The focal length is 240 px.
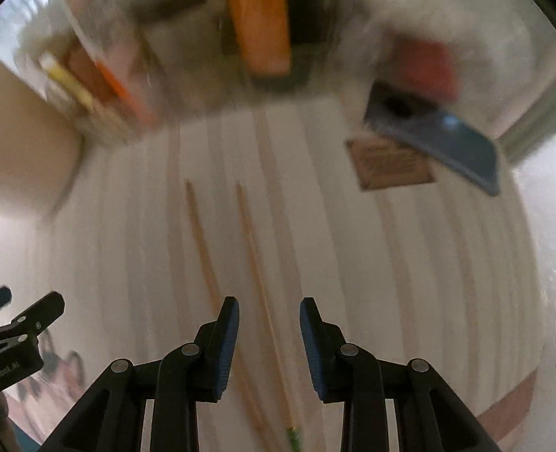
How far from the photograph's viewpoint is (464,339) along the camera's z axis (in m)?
0.12

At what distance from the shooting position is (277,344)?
0.14 meters

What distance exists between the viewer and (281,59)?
17.7 cm

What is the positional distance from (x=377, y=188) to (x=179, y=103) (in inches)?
7.67

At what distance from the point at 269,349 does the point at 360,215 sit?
10.6 centimetres

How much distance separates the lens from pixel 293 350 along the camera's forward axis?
0.440ft

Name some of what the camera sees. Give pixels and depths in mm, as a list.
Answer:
- striped table (405, 271): 140 mm

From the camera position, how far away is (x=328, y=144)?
17.0 centimetres

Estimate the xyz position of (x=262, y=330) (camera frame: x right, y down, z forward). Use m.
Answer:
(-0.010, 0.065, 0.140)

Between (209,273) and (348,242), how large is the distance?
0.309ft

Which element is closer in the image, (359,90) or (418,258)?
(418,258)

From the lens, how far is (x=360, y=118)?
0.18m

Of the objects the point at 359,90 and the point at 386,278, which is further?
the point at 359,90

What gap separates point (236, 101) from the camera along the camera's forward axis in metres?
0.19

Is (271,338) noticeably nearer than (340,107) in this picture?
Yes

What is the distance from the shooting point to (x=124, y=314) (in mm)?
151

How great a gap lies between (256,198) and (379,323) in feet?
0.38

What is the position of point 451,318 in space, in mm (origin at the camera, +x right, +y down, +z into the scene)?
(124, 64, 126)
